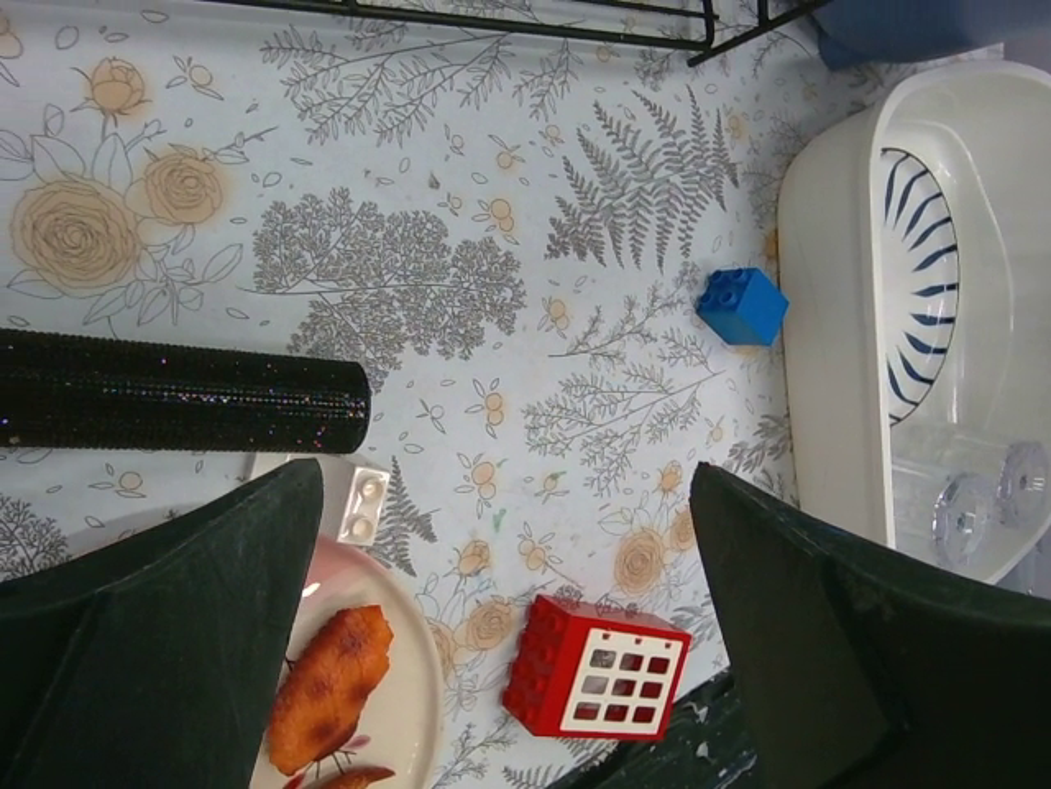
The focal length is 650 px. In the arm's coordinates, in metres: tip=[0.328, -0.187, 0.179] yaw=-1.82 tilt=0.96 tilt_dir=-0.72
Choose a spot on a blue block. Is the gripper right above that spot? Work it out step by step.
Blue block: pixel (743, 304)
Going straight down, the gripper lands at: (340, 430)
Gap right in the picture ≈ 0.236 m
Gap up in the picture ≈ 0.061 m
Picture right, in the arm's axes = (cos(yaw), sin(yaw)) = (cos(-1.82), sin(-1.82)) = (-0.247, -0.969)
Picture up, in the arm's axes = (-sin(yaw), cos(yaw)) = (0.969, -0.247)
Move = gap right × picture right + gap up × picture up = 0.236 × (-0.247, -0.969) + 0.061 × (0.969, -0.247) = (0.001, -0.244) m
New position = tip + move = (0.328, -0.187) + (0.001, -0.244) = (0.329, -0.431) m
Distance to move = √(0.001² + (-0.244)²) = 0.244 m
Lined up (within 0.02 m)? 0.244 ≥ 0.02, so no
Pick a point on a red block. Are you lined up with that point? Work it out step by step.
Red block: pixel (596, 673)
Going straight down, the gripper lands at: (340, 430)
Gap right in the picture ≈ 0.138 m
Gap up in the picture ≈ -0.136 m
Picture right, in the arm's axes = (cos(yaw), sin(yaw)) = (cos(-1.82), sin(-1.82)) = (-0.247, -0.969)
Picture up, in the arm's axes = (-sin(yaw), cos(yaw)) = (0.969, -0.247)
Move = gap right × picture right + gap up × picture up = 0.138 × (-0.247, -0.969) + (-0.136) × (0.969, -0.247) = (-0.166, -0.100) m
New position = tip + move = (0.328, -0.187) + (-0.166, -0.100) = (0.162, -0.287) m
Distance to move = √((-0.166)² + (-0.100)²) = 0.194 m
Lined up (within 0.02 m)? 0.194 ≥ 0.02, so no
